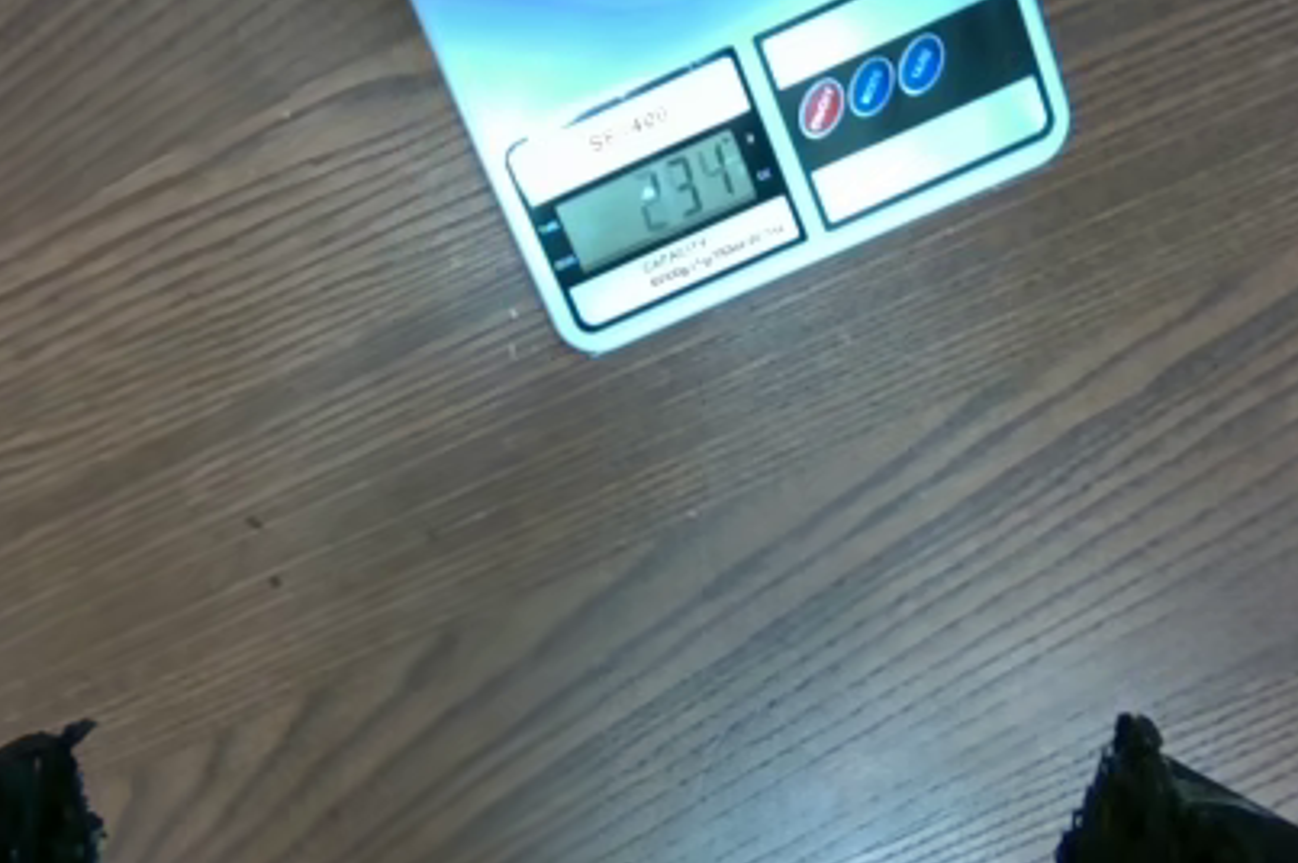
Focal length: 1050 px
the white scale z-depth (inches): 11.1
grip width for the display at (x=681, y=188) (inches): 0.8
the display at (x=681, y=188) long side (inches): 2.0
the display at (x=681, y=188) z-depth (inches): 11.3
